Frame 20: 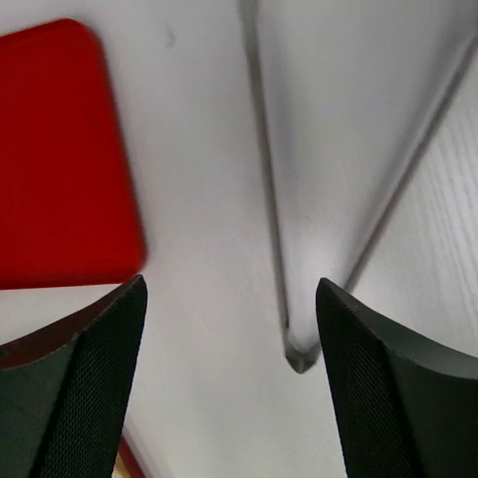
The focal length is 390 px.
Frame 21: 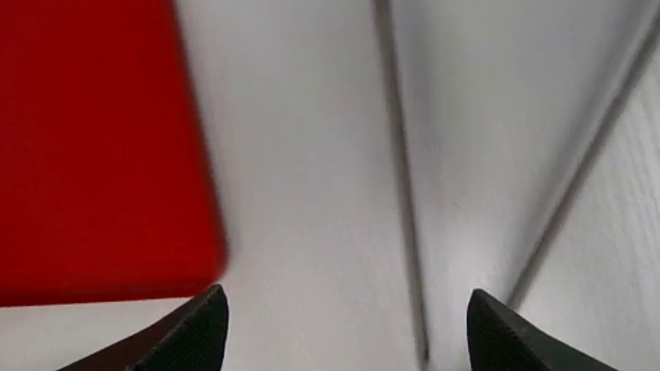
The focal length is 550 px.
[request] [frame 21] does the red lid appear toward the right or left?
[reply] left
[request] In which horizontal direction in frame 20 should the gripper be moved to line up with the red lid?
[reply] left
